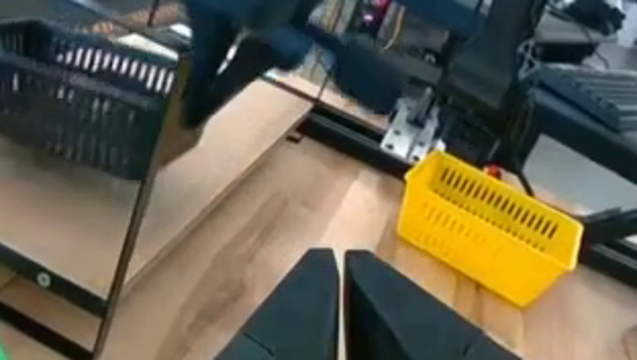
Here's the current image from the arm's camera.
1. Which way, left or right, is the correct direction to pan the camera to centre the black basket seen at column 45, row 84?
left
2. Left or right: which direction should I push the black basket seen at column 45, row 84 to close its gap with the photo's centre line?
right
